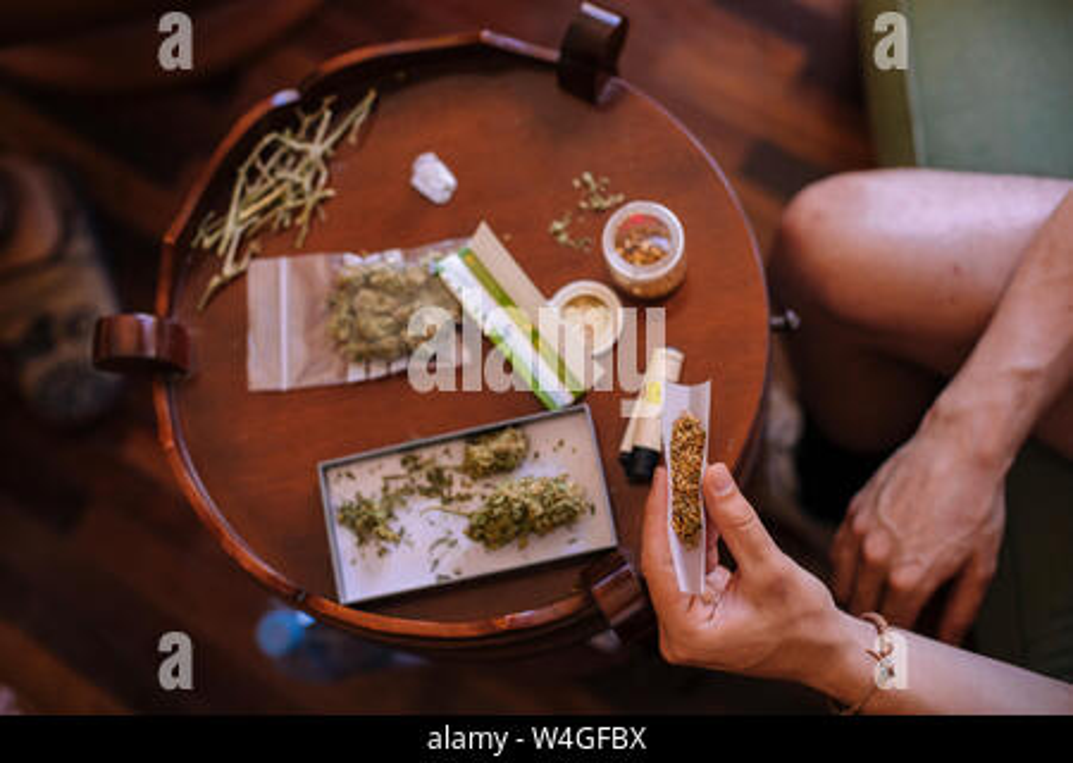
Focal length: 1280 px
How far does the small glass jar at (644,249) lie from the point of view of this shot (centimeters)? 73 cm
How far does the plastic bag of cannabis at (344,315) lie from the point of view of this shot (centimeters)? 75 cm
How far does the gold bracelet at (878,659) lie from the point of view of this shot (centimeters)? 65 cm
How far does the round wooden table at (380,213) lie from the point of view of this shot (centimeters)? 78 cm
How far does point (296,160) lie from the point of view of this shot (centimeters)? 79 cm
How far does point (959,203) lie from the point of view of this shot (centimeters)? 74 cm
